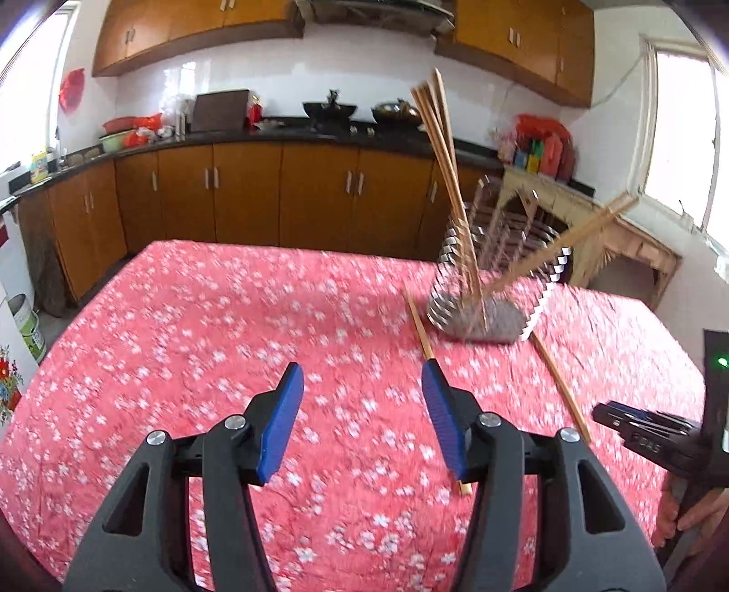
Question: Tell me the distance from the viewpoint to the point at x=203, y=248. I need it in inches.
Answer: It's about 15 in away.

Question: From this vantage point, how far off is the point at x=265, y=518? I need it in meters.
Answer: 0.13 m from the camera.

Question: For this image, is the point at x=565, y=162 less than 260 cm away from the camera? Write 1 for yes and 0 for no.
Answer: 1

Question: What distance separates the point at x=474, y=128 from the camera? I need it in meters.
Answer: It's roughly 1.63 m from the lens.

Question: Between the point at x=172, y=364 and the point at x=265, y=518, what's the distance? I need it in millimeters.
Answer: roughly 162 mm

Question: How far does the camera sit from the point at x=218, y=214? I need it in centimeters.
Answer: About 135 cm.

